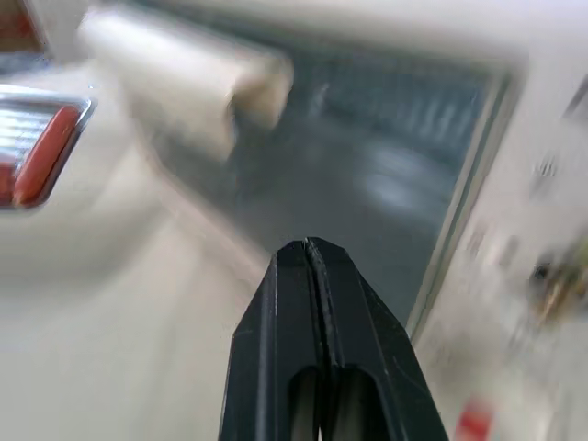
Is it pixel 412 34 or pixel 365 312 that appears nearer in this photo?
pixel 365 312

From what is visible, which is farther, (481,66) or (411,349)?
(481,66)

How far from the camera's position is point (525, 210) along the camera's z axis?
10.1 centimetres

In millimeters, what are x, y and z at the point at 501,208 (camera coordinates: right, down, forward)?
(63, -4, 107)

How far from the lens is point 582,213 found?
3.55 inches

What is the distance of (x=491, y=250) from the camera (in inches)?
4.48

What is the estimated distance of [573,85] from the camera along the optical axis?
0.083 m

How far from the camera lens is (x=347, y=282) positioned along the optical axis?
0.235ft

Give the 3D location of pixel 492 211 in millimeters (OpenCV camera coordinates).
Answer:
(62, -3, 109)

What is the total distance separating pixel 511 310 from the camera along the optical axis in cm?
11.5

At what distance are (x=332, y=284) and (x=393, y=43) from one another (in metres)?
0.083

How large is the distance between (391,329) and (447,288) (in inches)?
3.05

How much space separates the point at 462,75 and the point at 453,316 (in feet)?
0.275

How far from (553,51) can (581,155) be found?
0.025 meters

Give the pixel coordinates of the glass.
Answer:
[367, 175]

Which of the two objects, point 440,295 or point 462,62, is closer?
point 462,62

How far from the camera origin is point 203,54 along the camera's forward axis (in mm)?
144

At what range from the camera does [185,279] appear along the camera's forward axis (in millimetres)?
286
